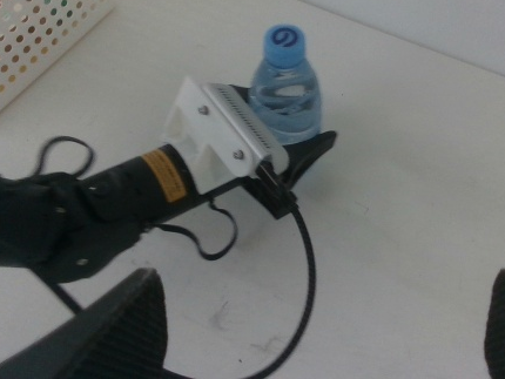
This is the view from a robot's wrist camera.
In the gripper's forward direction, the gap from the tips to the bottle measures 28 cm.
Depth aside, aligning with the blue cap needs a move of 2 cm left and 3 cm up.
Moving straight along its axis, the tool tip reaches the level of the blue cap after 28 cm.
